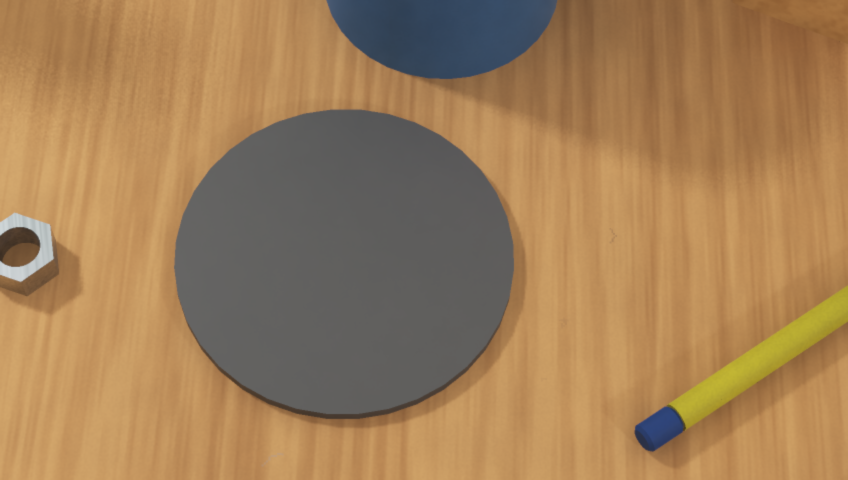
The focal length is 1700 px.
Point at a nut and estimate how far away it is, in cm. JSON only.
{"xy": [39, 266], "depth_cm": 48.2}
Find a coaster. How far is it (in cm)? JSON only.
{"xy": [344, 264], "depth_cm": 49.1}
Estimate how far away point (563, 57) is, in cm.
53.0
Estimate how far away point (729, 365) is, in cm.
47.7
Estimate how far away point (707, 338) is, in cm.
48.8
